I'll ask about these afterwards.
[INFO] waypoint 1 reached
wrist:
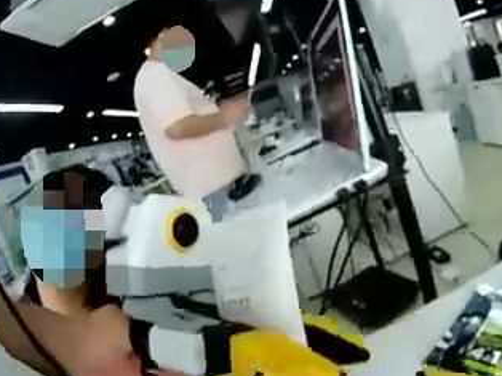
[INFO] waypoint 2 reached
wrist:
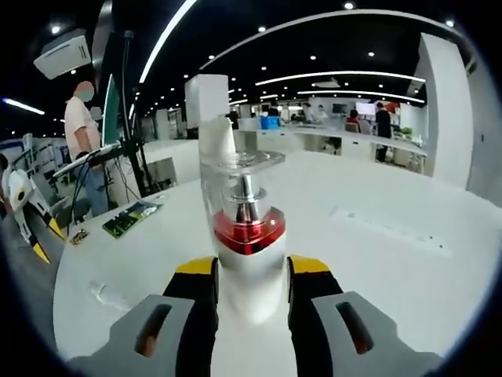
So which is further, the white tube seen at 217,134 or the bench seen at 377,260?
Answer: the bench
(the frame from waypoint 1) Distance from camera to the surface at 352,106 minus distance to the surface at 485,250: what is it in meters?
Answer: about -1.11 metres
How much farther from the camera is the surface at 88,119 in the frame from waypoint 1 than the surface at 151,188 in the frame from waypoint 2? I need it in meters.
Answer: 3.62 metres
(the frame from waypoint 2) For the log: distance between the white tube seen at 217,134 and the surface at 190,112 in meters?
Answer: about 4.92 metres
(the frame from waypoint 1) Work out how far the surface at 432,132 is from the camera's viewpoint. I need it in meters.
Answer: about 1.73 metres
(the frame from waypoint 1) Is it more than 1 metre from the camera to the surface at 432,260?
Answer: yes
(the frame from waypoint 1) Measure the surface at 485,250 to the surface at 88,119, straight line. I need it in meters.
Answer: about 5.59 metres
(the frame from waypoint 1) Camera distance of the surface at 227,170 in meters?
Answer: about 1.27 metres
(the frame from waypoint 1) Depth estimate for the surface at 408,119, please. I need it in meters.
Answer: about 1.87 metres
